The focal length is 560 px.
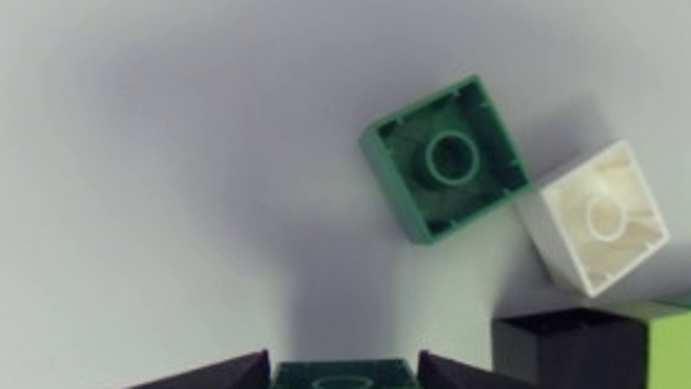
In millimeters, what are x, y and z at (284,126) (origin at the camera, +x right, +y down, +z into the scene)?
(-17, -18, 151)

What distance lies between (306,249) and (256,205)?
1.8cm

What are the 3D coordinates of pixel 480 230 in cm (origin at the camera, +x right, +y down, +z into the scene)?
(3.8, 1.0, 15.5)

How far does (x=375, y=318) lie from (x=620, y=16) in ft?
0.425

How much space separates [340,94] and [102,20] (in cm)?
7.4

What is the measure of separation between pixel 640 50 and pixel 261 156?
13.0 cm

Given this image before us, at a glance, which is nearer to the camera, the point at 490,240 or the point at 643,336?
the point at 643,336

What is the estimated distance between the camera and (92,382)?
0.456 feet

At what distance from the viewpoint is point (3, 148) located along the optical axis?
0.141 m

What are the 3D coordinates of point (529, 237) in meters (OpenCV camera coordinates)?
(0.054, 0.012, 0.157)

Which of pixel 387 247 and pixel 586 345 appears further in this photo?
pixel 387 247

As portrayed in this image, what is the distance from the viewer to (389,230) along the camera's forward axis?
0.500 feet

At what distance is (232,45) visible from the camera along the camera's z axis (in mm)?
152

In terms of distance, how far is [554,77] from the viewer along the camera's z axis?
163 millimetres

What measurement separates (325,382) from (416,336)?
5.6cm

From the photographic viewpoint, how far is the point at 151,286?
14.4cm

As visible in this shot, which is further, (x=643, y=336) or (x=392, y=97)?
(x=392, y=97)

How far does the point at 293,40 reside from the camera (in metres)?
0.154

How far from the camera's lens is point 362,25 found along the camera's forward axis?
0.513 feet

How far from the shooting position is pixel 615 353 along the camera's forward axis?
12.5cm
